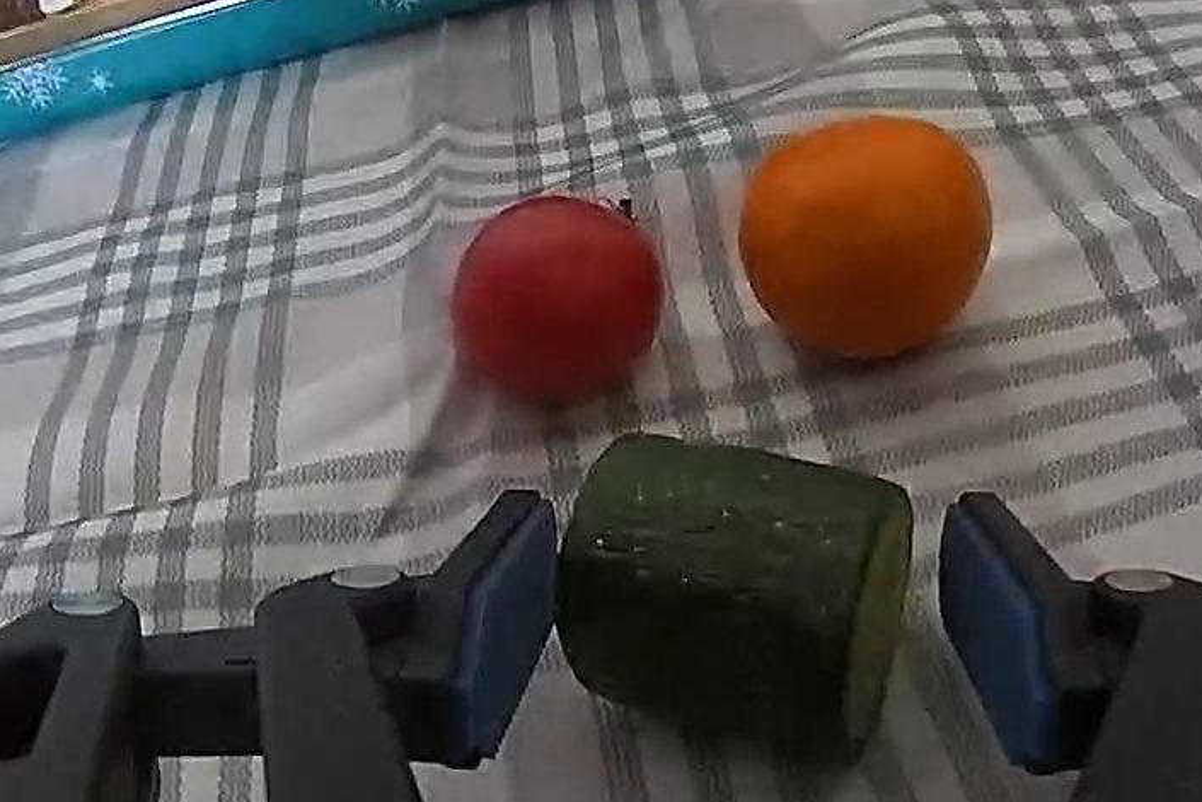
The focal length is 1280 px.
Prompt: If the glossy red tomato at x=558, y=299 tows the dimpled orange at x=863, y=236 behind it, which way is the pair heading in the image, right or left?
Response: left

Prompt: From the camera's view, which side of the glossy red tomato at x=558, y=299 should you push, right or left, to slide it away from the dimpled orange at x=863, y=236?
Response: right

